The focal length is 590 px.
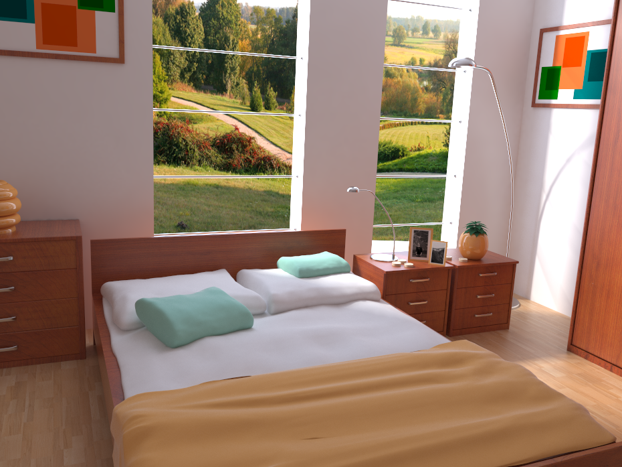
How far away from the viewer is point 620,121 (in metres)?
2.93

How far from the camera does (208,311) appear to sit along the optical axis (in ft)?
8.11

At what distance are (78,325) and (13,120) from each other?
1066 millimetres

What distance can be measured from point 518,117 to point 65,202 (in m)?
3.02

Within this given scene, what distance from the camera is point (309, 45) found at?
136 inches

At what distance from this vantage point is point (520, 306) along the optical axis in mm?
4037

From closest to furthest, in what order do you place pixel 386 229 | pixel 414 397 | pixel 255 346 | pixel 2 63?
1. pixel 414 397
2. pixel 255 346
3. pixel 2 63
4. pixel 386 229

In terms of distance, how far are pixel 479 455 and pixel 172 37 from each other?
448 cm

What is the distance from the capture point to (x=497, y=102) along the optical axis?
3757mm

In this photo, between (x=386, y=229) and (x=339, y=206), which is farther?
(x=386, y=229)

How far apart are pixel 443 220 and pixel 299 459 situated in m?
2.98

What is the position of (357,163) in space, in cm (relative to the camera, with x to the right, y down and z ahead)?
(29, -44, 375)

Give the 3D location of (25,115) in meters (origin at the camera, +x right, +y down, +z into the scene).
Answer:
(-1.43, -0.59, 2.96)

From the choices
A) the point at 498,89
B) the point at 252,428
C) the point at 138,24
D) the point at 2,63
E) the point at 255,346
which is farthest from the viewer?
the point at 498,89

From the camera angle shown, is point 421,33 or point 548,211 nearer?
point 548,211

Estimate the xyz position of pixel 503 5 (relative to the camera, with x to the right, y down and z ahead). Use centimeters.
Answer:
(129, -152, 393)

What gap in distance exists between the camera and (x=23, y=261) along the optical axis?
8.94 ft

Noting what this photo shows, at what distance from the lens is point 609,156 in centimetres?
300

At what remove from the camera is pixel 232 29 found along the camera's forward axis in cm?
531

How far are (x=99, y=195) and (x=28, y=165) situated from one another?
1.22 feet

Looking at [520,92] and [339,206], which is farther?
[520,92]

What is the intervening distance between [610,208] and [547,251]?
1045 mm

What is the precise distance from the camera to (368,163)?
3.78m
